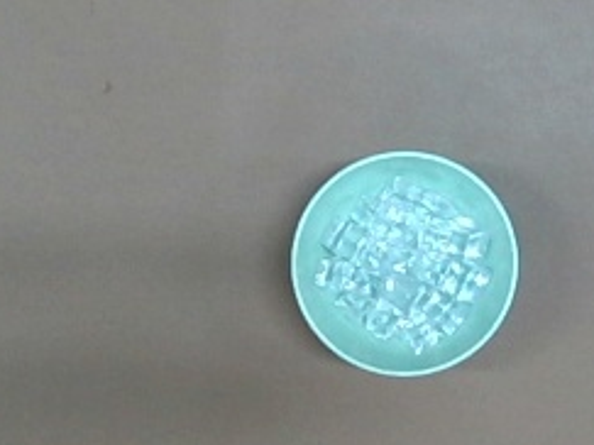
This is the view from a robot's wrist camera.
If you guide a person facing the camera toward the ice by clock directions, with 12 straight ahead, is it closer to 3 o'clock or 9 o'clock? 9 o'clock
Measured horizontally, which side edge of the photo is a longer distance from the ice: right or left? left
